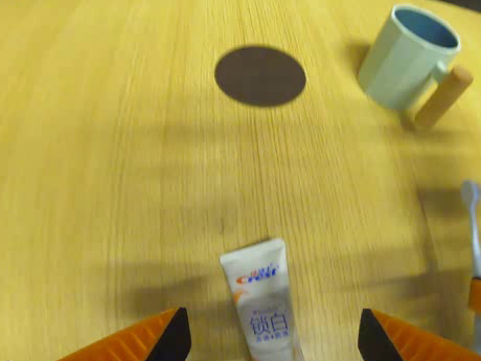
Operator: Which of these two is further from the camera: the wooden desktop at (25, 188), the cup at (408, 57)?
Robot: the cup
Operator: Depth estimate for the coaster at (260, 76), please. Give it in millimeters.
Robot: roughly 345mm
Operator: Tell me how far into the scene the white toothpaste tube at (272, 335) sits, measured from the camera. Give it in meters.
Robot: roughly 0.203m
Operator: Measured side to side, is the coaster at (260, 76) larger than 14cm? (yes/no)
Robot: no
